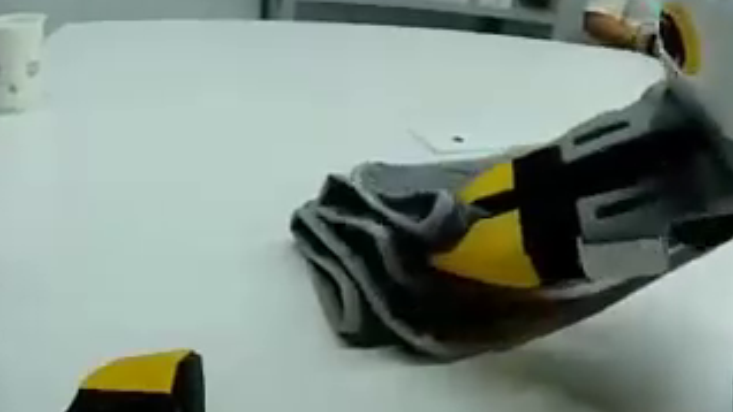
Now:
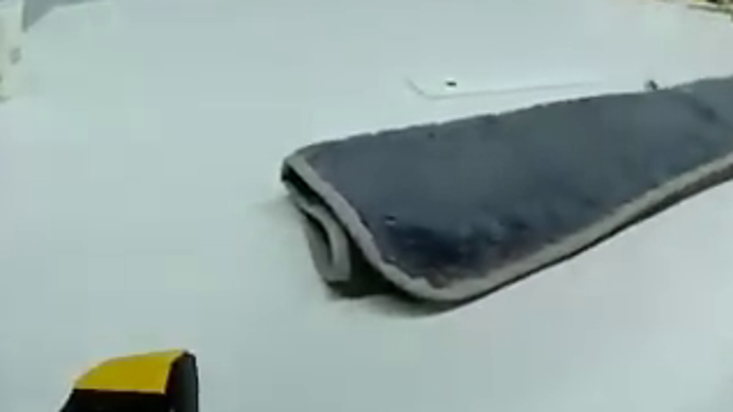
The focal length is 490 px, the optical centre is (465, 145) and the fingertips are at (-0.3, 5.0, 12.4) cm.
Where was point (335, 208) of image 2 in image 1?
[344, 260]
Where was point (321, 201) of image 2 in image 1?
[330, 252]
